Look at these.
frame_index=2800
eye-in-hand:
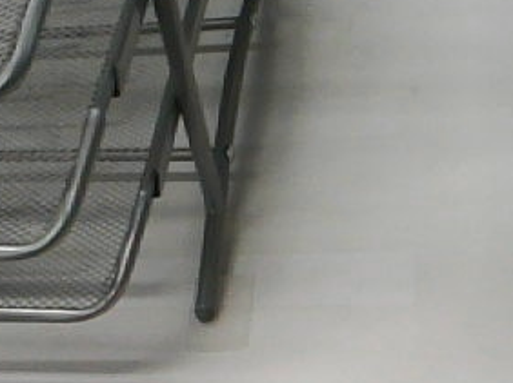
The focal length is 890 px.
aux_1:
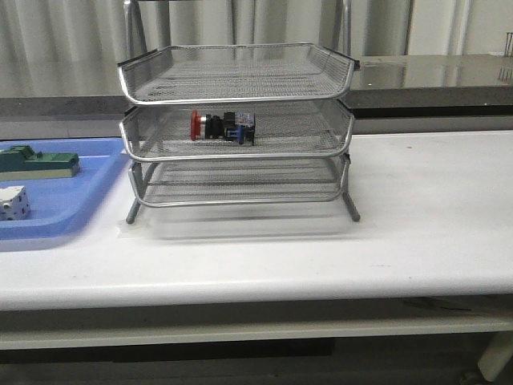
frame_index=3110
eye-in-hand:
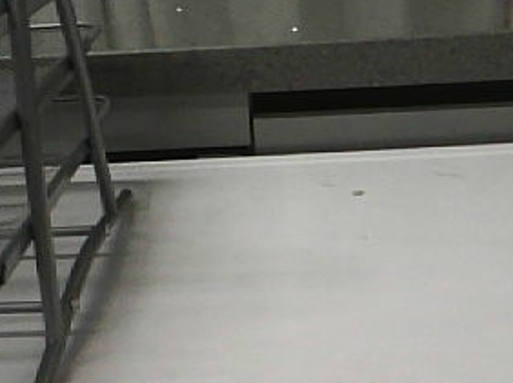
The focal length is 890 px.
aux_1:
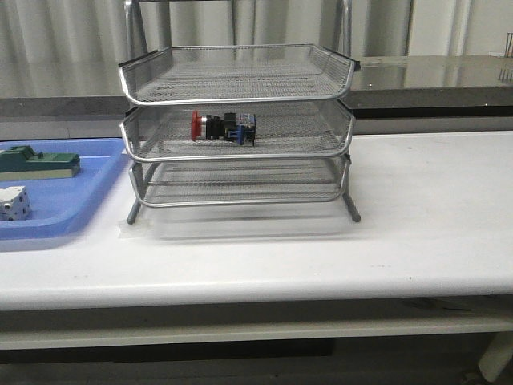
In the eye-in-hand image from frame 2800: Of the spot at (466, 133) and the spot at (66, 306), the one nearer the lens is the spot at (66, 306).
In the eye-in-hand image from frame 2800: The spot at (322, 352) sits 39.6 centimeters from the camera.
